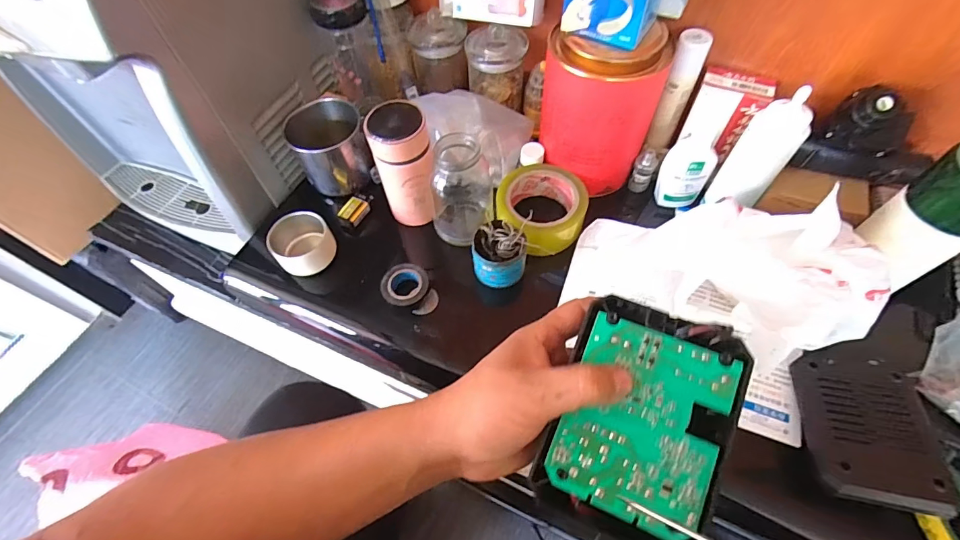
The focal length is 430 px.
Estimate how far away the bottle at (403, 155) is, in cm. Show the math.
Endpoints: (386, 101), (427, 224)
Physical size ≈ 14.7 cm
Apparent size = sqrt((427 - 386)^2 + (224 - 101)^2) = 130 px
Depth = focal length * physical size / apparent size = 430 * 14.7 / 130 = 48.6 cm
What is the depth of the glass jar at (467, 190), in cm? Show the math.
Endpoints: (463, 133), (463, 247)
Physical size ≈ 12.9 cm
Apparent size = 247 - 133 = 114 px
Depth = focal length * physical size / apparent size = 430 * 12.9 / 114 = 48.7 cm
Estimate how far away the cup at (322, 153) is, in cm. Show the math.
Endpoints: (308, 102), (358, 191)
Physical size ≈ 13.1 cm
Apparent size = sqrt((358 - 308)^2 + (191 - 102)^2) = 102 px
Depth = focal length * physical size / apparent size = 430 * 13.1 / 102 = 55.2 cm
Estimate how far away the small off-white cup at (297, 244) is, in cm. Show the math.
Endpoints: (265, 244), (337, 244)
Physical size ≈ 8.5 cm
Apparent size = 337 - 265 = 72 px
Depth = focal length * physical size / apparent size = 430 * 8.5 / 72 = 50.8 cm
